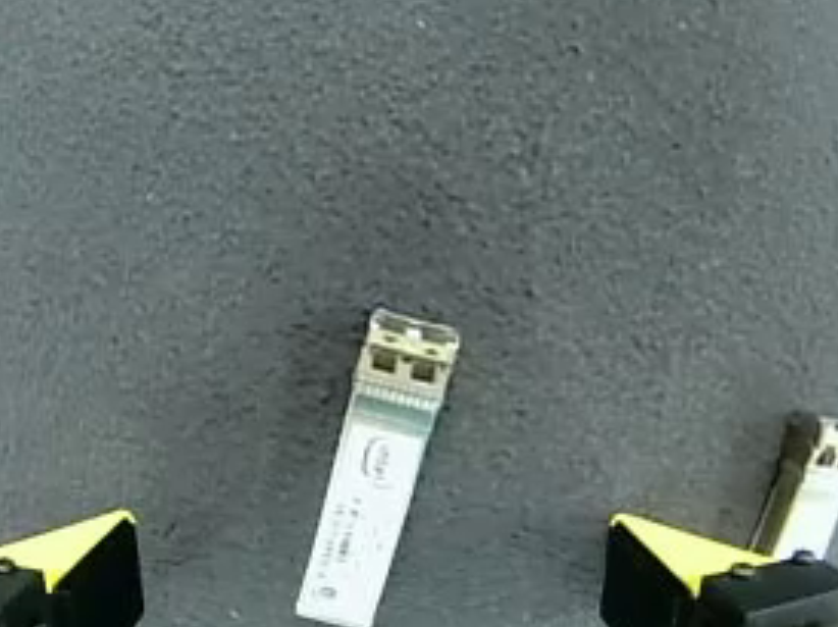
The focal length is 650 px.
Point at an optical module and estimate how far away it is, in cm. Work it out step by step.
Pixel: (377, 512)
Edge pixels: (335, 460), (414, 483)
Span in the image = √((414 − 335)² + (483 − 460)²) = 82 px
True span ≈ 1.4 cm
Distance = focal length × true span ÷ span in the image = 650 × 1.4 ÷ 82 = 11.1 cm
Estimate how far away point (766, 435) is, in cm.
10.6
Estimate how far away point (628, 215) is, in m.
0.104
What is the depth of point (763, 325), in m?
0.104
